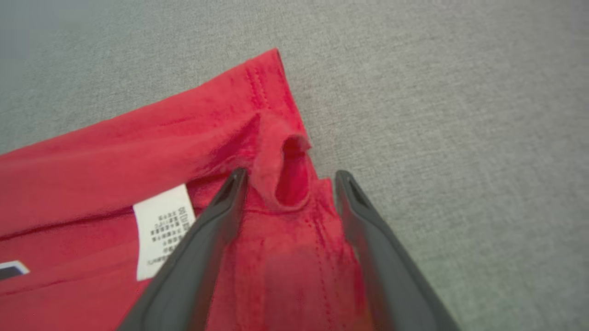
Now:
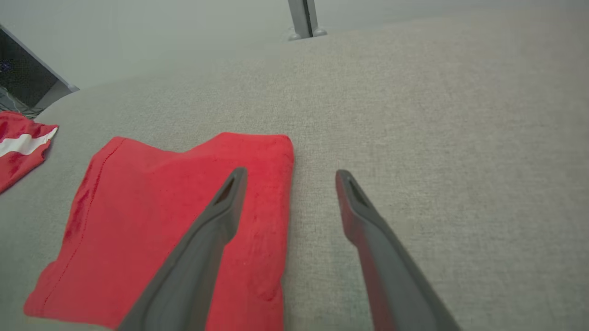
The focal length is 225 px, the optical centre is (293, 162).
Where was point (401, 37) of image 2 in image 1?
out of view
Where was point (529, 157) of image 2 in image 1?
[418, 86]
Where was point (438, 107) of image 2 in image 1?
[300, 34]
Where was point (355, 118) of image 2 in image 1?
[187, 68]
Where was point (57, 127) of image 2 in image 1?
out of view
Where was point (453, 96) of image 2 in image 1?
[321, 16]
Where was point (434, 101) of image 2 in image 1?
[295, 28]
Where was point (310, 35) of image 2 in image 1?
out of view
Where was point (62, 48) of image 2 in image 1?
out of view
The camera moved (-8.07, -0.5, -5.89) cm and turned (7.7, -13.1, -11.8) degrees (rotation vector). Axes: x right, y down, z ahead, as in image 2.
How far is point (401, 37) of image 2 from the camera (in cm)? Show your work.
In image 1: out of view, so can't triangulate
Depth ≈ 28.9 cm
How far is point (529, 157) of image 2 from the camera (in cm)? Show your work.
In image 1: (418, 86)
Lens distortion: too large to triangulate
Depth ≈ 15.9 cm
